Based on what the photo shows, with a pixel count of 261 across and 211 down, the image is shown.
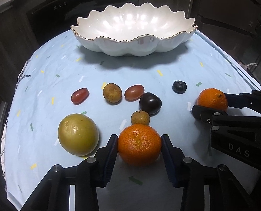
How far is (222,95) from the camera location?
125mm

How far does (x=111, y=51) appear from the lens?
181 millimetres

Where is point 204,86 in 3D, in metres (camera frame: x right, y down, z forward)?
(0.125, -0.034, 0.178)

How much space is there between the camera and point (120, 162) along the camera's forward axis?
12.6cm

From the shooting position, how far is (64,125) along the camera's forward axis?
110 mm

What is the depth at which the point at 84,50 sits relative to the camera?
0.259m

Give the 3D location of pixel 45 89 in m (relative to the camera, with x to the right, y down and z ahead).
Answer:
(-0.171, -0.032, 0.198)

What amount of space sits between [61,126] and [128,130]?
2.76 inches

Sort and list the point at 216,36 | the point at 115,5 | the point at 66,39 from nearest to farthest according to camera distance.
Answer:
the point at 66,39 < the point at 115,5 < the point at 216,36

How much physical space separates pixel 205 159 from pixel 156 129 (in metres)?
0.075

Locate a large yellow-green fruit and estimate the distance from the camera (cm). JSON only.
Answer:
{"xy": [78, 134], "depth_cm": 10.9}

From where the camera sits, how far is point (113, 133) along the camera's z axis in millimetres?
147

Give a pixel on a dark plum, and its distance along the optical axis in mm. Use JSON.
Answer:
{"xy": [150, 103], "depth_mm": 146}

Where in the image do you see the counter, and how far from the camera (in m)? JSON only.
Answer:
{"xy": [160, 67], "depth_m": 0.208}

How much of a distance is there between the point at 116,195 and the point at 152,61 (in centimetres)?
22.3

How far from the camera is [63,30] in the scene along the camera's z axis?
1.609 ft

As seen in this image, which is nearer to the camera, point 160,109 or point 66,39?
point 160,109

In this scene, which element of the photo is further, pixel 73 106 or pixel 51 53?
pixel 51 53

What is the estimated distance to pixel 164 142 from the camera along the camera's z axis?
0.098 meters

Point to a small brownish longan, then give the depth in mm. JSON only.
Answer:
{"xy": [140, 118], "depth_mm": 136}

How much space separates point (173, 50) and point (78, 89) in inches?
8.31
